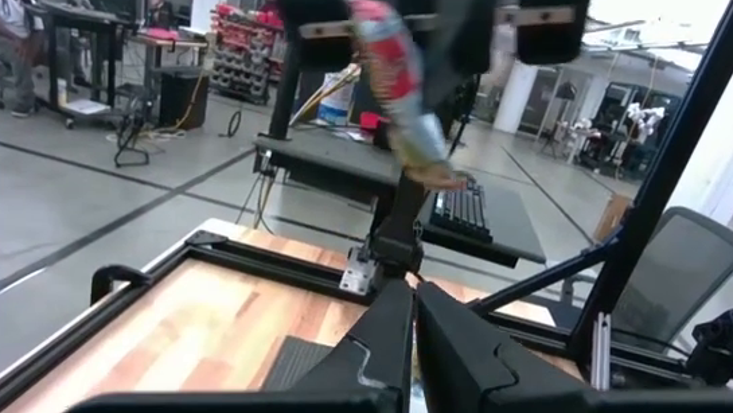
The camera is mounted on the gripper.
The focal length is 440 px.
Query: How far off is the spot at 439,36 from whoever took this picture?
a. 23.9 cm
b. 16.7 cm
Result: a
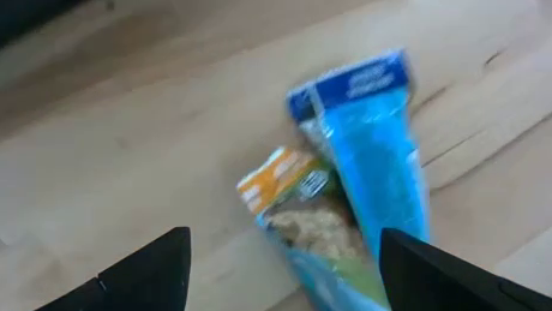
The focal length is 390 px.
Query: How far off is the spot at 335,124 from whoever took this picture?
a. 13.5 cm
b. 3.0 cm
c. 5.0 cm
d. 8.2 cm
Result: a
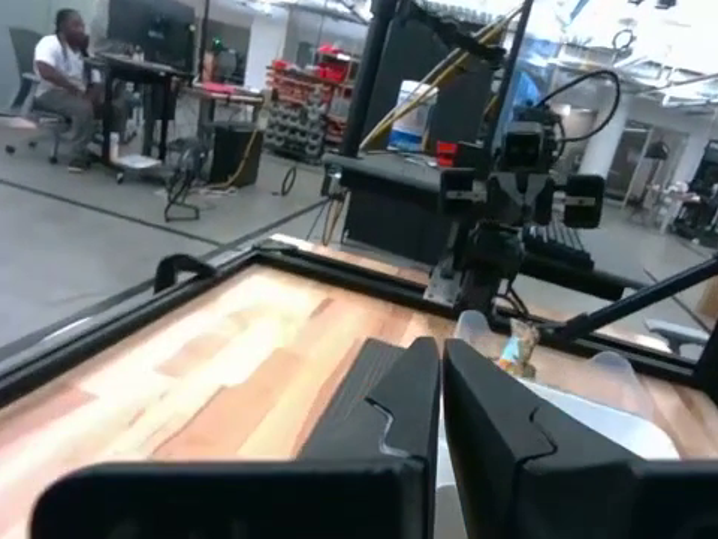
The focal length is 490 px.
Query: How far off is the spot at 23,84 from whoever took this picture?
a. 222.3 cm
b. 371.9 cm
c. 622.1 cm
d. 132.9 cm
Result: b
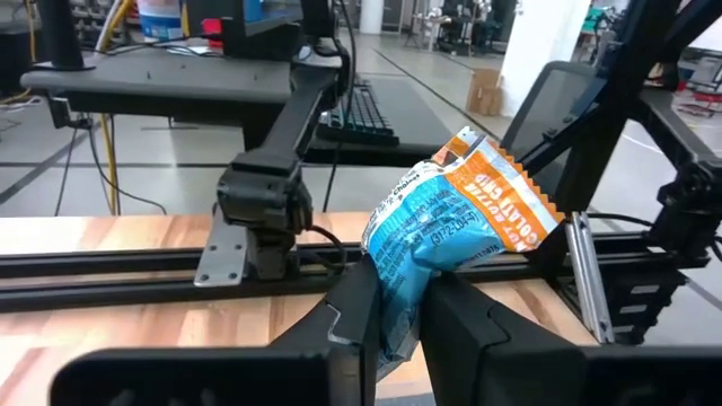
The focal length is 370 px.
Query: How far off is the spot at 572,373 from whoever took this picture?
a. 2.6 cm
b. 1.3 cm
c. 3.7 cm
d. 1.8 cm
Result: c
